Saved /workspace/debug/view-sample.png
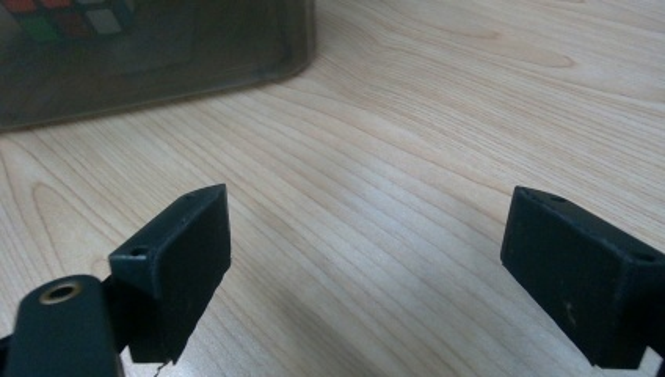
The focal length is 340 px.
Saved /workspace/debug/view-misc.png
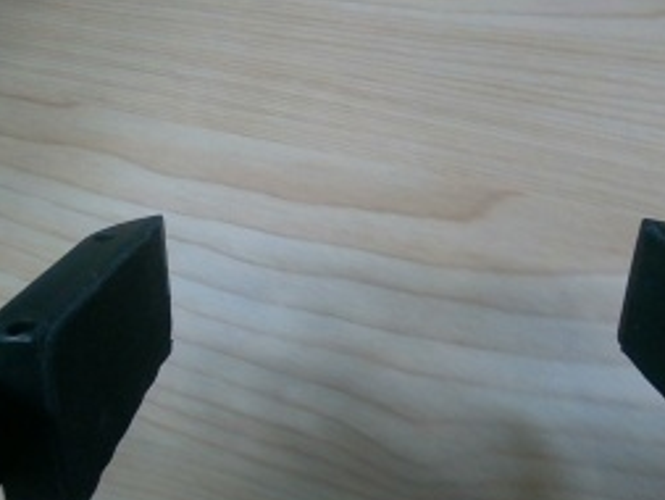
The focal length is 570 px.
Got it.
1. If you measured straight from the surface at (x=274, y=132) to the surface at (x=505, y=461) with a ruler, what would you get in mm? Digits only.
106
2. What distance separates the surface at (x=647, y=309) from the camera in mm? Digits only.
89
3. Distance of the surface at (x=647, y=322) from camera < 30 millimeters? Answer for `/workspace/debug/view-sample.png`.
no
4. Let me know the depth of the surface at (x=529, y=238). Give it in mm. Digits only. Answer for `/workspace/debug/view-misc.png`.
144
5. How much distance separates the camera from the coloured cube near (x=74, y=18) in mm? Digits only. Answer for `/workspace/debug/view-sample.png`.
137
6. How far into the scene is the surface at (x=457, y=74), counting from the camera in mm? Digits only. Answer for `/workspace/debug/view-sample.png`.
180
